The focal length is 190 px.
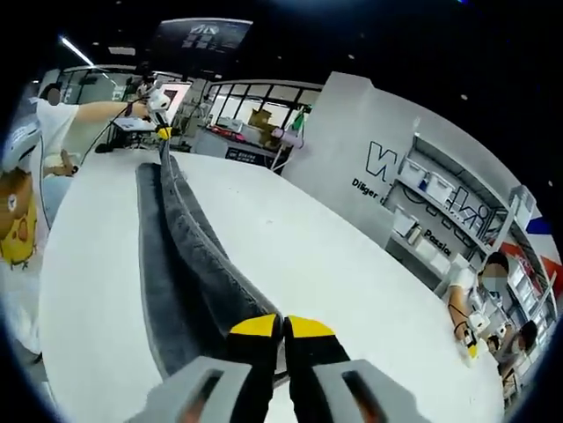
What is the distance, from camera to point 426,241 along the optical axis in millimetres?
1542

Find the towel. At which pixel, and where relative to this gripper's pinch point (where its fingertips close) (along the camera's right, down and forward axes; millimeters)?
[176, 255], offset (-191, -6, 145)

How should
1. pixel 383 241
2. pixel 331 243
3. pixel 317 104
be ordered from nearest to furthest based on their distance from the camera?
1. pixel 331 243
2. pixel 383 241
3. pixel 317 104

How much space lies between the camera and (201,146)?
2520 mm

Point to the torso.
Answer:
[26, 176]

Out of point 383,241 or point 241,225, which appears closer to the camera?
point 241,225

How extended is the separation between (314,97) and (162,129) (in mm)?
3824

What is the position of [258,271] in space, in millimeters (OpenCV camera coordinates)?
(-50, 94, 365)

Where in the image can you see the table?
(334,264)

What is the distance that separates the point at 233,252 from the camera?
383 mm

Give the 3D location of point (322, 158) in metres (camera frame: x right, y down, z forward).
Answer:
(0.606, -1.037, 2.667)

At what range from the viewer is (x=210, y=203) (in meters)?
0.522

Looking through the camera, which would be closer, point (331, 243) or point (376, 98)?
point (331, 243)

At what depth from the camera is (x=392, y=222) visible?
1.377m

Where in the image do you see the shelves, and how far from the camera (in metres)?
[439,198], 1.323 metres

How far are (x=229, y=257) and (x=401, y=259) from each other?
7.676ft

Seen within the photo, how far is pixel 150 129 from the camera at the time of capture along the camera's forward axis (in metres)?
0.584

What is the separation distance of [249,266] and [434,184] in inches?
74.73

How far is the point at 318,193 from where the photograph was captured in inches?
110.32

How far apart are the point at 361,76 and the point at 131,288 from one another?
3.407 metres

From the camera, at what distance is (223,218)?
1.567 ft
